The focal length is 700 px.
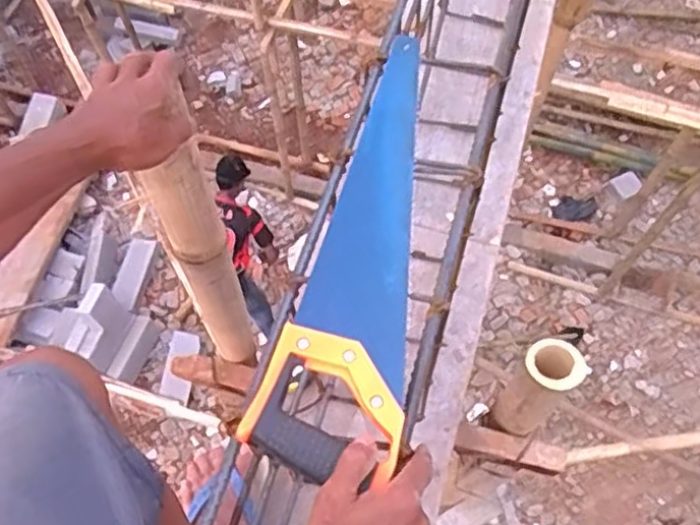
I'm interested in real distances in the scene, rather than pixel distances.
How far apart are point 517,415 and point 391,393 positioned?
53.5 centimetres

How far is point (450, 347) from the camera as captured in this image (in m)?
1.102

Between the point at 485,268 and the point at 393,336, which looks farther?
the point at 485,268

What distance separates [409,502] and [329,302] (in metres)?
0.186

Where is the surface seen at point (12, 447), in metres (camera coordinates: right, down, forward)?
(-0.257, 0.141, 0.536)

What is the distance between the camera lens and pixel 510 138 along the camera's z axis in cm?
130.9

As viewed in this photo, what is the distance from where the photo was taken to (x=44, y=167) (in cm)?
43.3

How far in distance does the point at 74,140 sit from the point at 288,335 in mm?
219

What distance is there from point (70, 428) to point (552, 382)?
604 mm

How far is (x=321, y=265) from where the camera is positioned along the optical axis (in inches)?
24.71

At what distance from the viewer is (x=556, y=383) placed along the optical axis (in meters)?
0.913

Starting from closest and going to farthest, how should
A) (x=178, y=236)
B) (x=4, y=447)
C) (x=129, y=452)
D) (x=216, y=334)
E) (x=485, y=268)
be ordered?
(x=4, y=447)
(x=129, y=452)
(x=178, y=236)
(x=216, y=334)
(x=485, y=268)

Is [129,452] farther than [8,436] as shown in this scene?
Yes

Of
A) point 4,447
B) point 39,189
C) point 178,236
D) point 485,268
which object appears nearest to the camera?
point 39,189

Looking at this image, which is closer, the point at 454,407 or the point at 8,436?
the point at 8,436

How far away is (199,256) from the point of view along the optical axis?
79.3cm

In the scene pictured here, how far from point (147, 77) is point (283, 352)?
241 mm

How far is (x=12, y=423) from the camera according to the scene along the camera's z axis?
55.1 cm

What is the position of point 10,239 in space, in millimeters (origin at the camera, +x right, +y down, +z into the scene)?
(-201, -14, 416)

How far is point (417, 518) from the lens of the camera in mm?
489

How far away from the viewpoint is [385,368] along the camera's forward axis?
578 mm

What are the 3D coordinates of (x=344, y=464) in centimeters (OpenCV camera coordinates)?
(-0.4, 14.2, 49.3)

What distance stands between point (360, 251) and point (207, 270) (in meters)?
0.278
